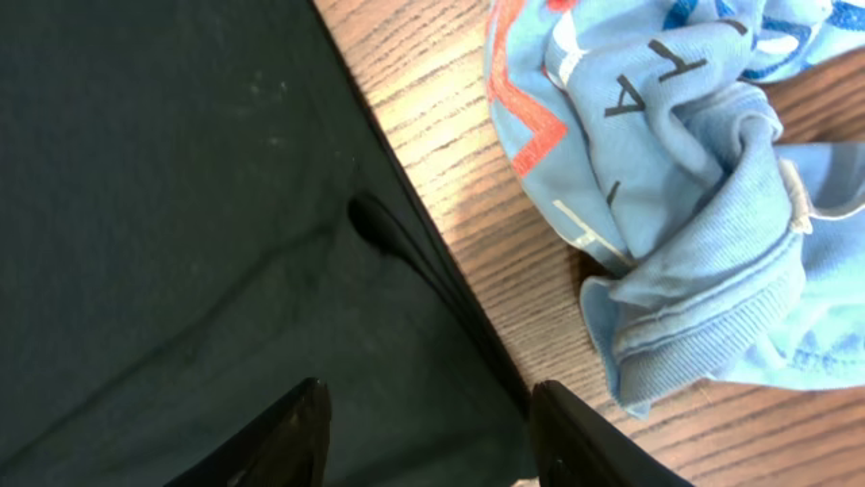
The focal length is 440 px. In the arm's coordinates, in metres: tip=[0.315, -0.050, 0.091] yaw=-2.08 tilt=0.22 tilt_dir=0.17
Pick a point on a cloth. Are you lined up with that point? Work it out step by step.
Cloth: at (638, 130)
Spot straight below the gripper: (462, 264)
Error right in the image ≈ 0.052 m
Error up in the image ≈ 0.057 m
Image right, in the arm's axes = (cos(yaw), sin(yaw)) = (cos(-2.08), sin(-2.08)) = (-0.487, -0.873)
Image up, in the arm's axes = (-sin(yaw), cos(yaw)) = (0.873, -0.487)
Move = error right × image right + error up × image up = 0.052 × (-0.487, -0.873) + 0.057 × (0.873, -0.487) = (0.024, -0.073) m
New position = tip + move = (0.315, -0.050) + (0.024, -0.073) = (0.339, -0.123) m
Distance to move = √(0.024² + (-0.073)²) = 0.077 m
Lined up (within 0.02 m)? 0.077 ≥ 0.02, so no
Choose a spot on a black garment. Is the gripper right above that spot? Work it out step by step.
Black garment: at (199, 288)
Spot straight below the gripper: (462, 264)
Error right in the image ≈ -0.130 m
Error up in the image ≈ -0.021 m
Image right, in the arm's axes = (cos(yaw), sin(yaw)) = (cos(-2.08), sin(-2.08)) = (-0.487, -0.873)
Image up, in the arm's axes = (-sin(yaw), cos(yaw)) = (0.873, -0.487)
Move = error right × image right + error up × image up = -0.130 × (-0.487, -0.873) + (-0.021) × (0.873, -0.487) = (0.045, 0.124) m
New position = tip + move = (0.315, -0.050) + (0.045, 0.124) = (0.360, 0.074) m
Distance to move = √(0.045² + 0.124²) = 0.132 m
Lined up (within 0.02 m)? 0.132 ≥ 0.02, so no
